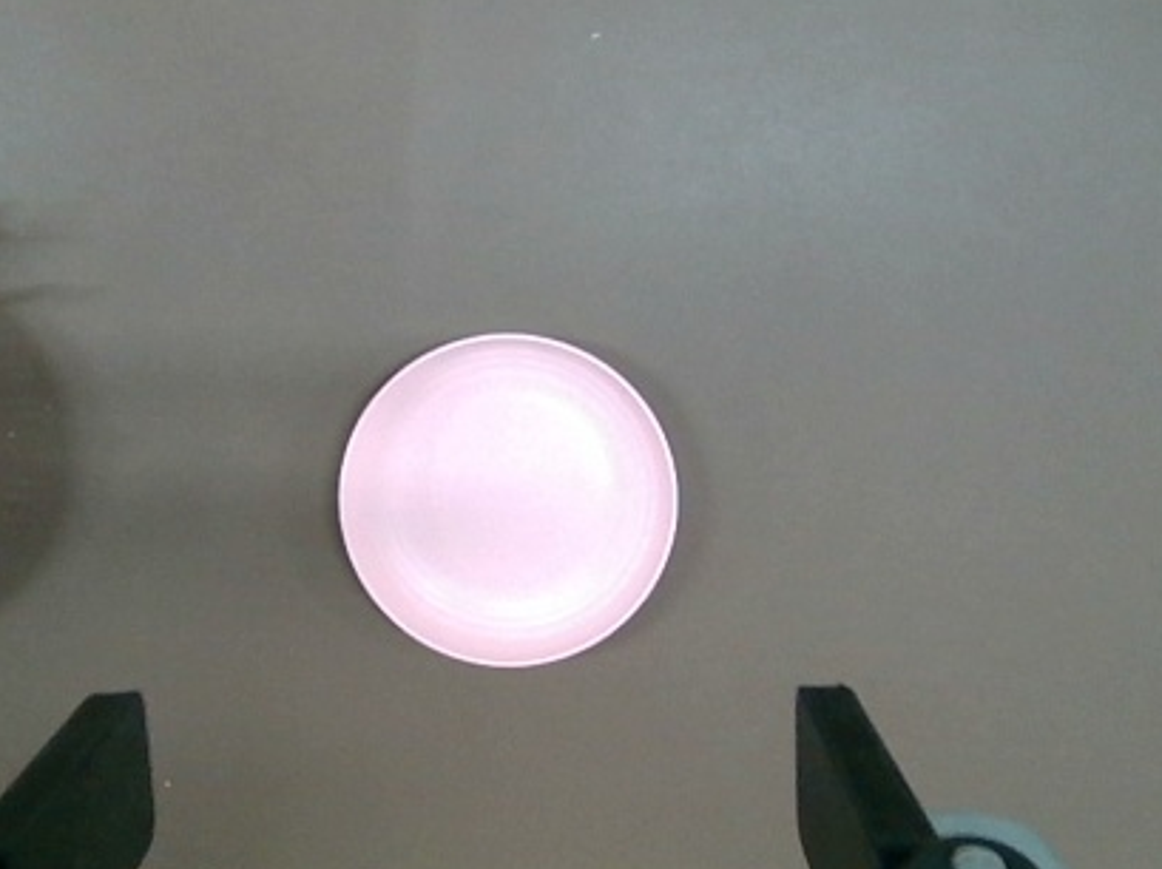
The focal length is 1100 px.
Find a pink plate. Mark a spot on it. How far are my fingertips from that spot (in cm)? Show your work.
Where the fingertips would meet: pixel (473, 711), depth ≈ 16.4 cm
Pink plate: pixel (504, 489), depth ≈ 65.4 cm
Forward = object depth - fingertip depth = 65.4 - 16.4 = 49.0 cm
Right of the fingertips ≈ -1.4 cm
Down from the fingertips ≈ 4.6 cm
Distance = √(forward² + right² + down²) = √(49.0² + (-1.4)² + 4.6²) = 49.2 cm
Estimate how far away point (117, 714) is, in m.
0.145
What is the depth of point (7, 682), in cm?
67.8
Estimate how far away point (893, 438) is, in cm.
65.8
